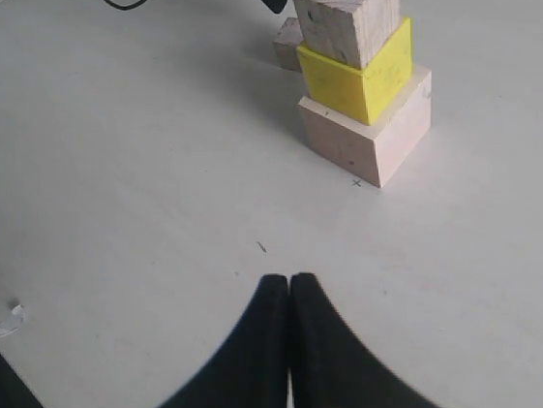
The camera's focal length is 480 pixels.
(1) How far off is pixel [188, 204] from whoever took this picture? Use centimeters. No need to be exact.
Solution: 49 cm.
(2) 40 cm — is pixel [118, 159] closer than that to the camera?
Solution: No.
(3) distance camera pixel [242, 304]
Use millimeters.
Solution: 423 mm.
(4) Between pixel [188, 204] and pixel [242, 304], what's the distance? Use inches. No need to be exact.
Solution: 5 in.
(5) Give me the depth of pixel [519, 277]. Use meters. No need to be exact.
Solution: 0.37 m.
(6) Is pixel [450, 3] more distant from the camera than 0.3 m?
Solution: Yes.
